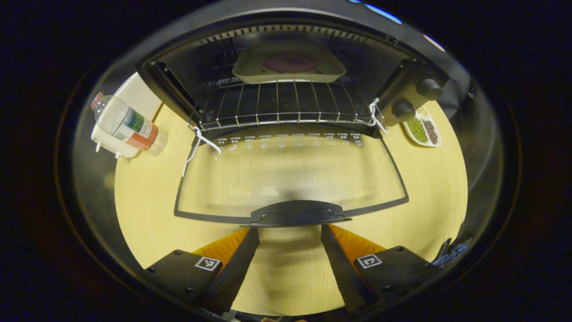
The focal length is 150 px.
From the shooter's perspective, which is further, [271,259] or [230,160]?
[230,160]

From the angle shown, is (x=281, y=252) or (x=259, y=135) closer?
(x=281, y=252)

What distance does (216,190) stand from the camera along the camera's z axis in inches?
7.14

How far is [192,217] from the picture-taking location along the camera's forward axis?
6.56 inches

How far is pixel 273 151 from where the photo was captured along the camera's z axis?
0.198 metres

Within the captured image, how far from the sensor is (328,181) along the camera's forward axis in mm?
184

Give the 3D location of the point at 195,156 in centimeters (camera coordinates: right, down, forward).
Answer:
(-14.7, -1.3, 19.8)

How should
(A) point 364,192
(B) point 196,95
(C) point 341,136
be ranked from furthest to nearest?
(C) point 341,136, (A) point 364,192, (B) point 196,95

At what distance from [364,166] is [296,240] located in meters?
0.152

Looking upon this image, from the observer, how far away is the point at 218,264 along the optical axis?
0.062 metres

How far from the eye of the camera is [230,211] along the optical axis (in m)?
0.172

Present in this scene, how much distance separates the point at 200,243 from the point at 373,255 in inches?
8.55

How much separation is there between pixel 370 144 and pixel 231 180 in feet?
0.726

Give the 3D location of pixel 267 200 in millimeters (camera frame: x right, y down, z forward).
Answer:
(-24, 53, 177)

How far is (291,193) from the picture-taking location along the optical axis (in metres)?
0.179

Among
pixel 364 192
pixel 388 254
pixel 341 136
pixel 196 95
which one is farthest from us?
pixel 341 136

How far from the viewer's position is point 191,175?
18.8 cm

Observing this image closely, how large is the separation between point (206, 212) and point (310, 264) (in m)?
0.167

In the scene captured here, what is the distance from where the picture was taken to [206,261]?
0.201 ft

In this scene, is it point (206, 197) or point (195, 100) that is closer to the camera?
point (195, 100)

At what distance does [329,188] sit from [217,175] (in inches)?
6.19

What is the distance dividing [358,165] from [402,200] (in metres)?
0.109

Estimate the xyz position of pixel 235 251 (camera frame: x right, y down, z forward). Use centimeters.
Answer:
(-4.1, 8.0, 9.1)
